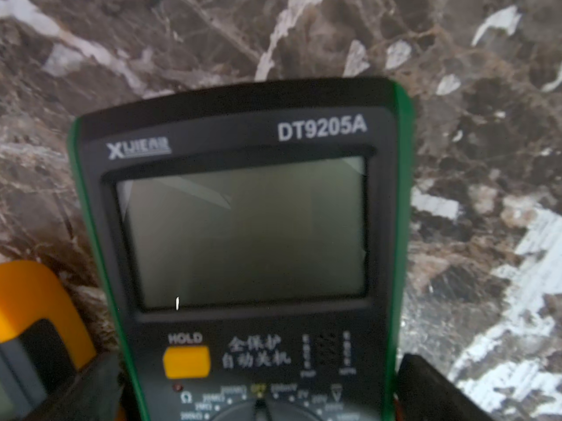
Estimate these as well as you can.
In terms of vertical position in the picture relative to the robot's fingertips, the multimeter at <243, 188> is further up.
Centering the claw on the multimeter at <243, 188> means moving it 0.1 inches left and 2.3 inches up.
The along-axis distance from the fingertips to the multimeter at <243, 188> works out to 0.2 inches.
